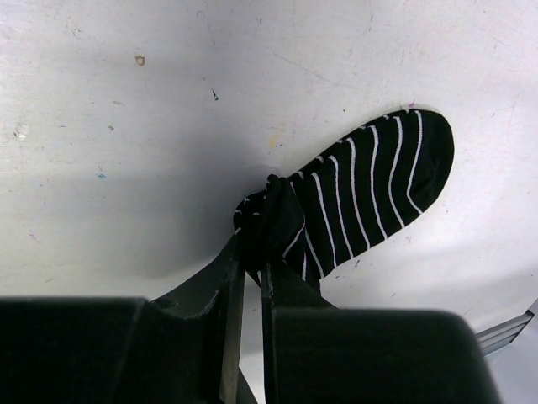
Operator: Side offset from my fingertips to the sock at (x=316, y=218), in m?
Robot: Probably 0.029 m right.
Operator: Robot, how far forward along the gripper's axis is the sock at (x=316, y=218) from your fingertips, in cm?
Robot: Roughly 1.6 cm.
